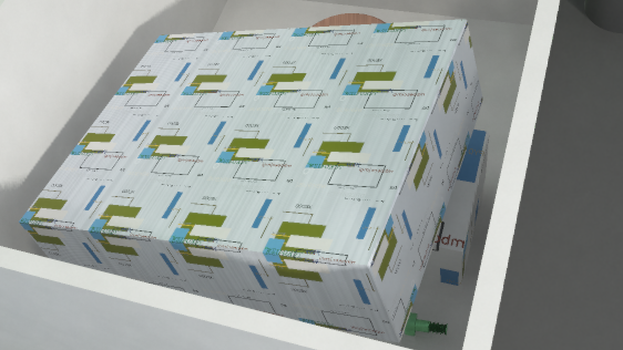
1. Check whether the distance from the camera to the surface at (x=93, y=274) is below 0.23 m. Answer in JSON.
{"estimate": false}
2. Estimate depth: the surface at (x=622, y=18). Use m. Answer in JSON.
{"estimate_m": 0.621}
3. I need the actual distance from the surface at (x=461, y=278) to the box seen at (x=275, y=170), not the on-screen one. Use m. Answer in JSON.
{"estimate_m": 0.184}
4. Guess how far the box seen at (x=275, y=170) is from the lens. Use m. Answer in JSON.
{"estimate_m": 0.389}
